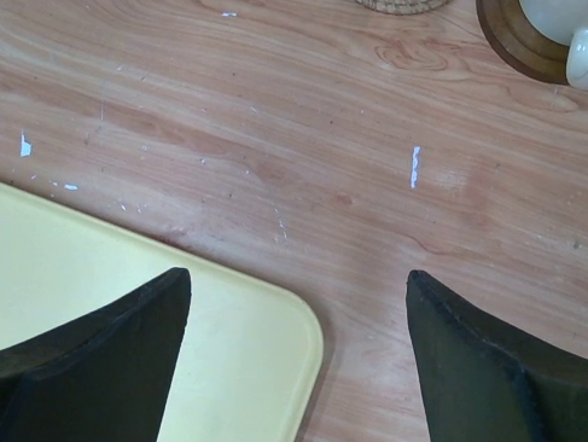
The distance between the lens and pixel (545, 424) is 6 centimeters.
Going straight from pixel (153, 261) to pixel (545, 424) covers 27 centimeters.
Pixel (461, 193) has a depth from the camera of 28 centimeters.
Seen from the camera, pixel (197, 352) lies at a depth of 29 centimeters.
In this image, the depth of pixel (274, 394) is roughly 28 centimeters.
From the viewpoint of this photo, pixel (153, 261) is 30 centimeters away.
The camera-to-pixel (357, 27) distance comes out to 30 centimeters.
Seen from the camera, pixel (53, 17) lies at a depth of 32 centimeters.
